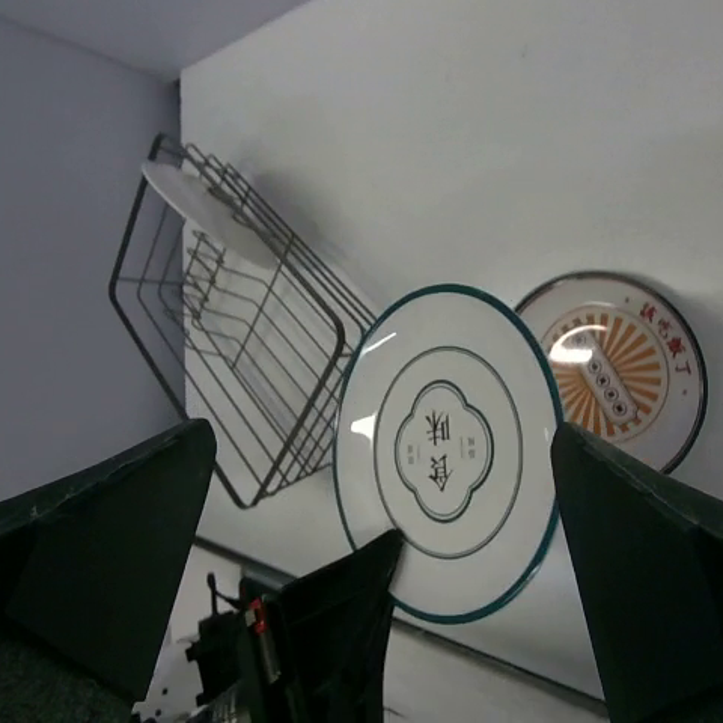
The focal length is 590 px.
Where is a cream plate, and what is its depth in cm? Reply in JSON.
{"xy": [181, 189], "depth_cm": 63.3}
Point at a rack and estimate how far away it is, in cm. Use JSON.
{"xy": [258, 342], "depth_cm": 76.5}
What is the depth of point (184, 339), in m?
0.895
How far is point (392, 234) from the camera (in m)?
0.615
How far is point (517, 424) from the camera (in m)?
0.294
